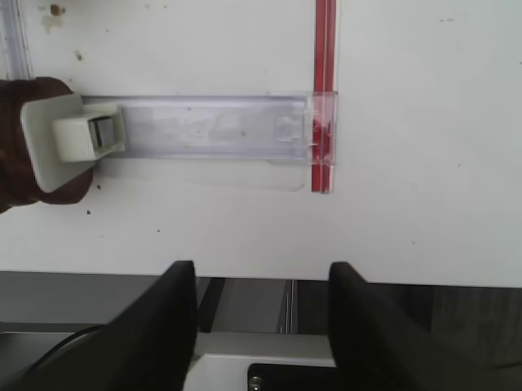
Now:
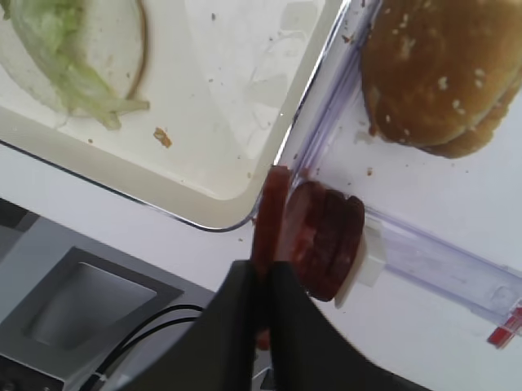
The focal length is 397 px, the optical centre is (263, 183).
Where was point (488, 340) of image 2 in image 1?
[312, 189]
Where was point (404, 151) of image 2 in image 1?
[96, 16]
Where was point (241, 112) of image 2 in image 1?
out of view
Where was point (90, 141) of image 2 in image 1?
out of view
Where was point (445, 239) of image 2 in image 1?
[194, 93]
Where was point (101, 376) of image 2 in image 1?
out of view
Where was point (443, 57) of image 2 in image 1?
out of view
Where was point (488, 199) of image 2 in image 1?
[204, 27]
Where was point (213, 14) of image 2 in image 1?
out of view
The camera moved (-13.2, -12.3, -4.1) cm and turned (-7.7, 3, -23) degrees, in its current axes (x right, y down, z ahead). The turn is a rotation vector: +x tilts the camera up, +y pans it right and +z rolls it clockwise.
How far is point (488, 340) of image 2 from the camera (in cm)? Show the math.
In image 1: (312, 189)
Lens distortion: small
Without the rotation = (312, 189) rotated by (7.7, -3, 23) degrees = (296, 152)
Shift in x = 296 − 488 = -192 px
Pixels from centre = 296 − 263 = 33 px
Depth = (focal length × move right − pixels from centre × move ahead) ÷ shift = (397 × (-13.2) − 33 × (-4.1)) ÷ (-192) = (-5240.4 − (-135.3)) ÷ (-192) = -5105.1 ÷ (-192) = 26.6 cm
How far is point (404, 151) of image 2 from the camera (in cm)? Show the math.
In image 1: (96, 16)
Lens distortion: small
Without the rotation = (96, 16) rotated by (7.7, -3, 23) degrees = (155, -118)
Shift in y = -118 − 151 = -269 px
Pixels from centre = -118 − 183 = -301 px
Depth = (focal length × move down − pixels from centre × move ahead) ÷ shift = (397 × (-12.3) − (-301) × (-4.1)) ÷ (-269) = (-4883.1 − 1234.1) ÷ (-269) = -6117.2 ÷ (-269) = 22.7 cm
